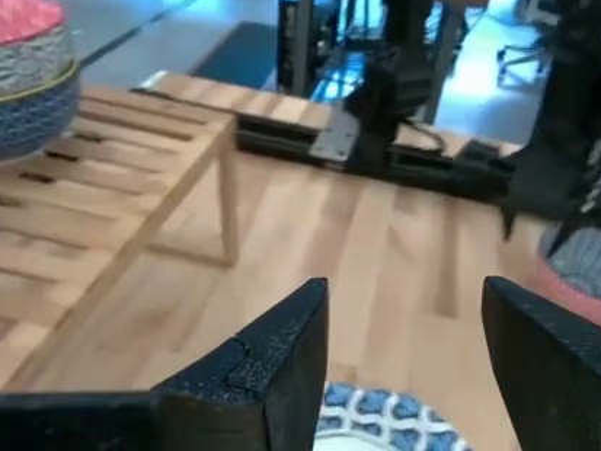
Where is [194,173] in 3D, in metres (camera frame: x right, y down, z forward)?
(-0.079, -0.039, 0.371)

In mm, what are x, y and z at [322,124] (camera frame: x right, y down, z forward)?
(38, -170, 793)

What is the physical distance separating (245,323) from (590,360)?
43.3 cm

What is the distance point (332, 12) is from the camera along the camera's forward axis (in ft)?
10.518

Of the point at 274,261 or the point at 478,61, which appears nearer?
the point at 274,261

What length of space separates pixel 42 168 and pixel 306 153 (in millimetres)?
404

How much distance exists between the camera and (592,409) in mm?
60

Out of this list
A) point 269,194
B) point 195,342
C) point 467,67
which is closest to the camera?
point 195,342

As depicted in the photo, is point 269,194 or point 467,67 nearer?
point 269,194

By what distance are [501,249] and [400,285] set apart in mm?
164

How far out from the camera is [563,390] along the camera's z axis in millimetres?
67

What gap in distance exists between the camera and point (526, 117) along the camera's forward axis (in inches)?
126.57

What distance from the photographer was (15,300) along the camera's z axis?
10.28 inches

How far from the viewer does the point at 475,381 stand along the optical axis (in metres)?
0.434

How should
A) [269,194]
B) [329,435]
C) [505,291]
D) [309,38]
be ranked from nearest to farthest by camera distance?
[505,291], [329,435], [269,194], [309,38]

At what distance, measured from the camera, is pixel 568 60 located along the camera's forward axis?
1.188 feet

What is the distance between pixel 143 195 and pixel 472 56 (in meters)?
4.387

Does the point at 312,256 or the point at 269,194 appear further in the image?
the point at 269,194

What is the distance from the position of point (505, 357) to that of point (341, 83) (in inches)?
117.68

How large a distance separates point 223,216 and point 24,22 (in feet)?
0.793

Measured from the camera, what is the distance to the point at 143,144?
38.3 centimetres

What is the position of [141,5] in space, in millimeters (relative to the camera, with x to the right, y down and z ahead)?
(-1309, -1843, 4087)

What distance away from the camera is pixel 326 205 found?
2.078 feet
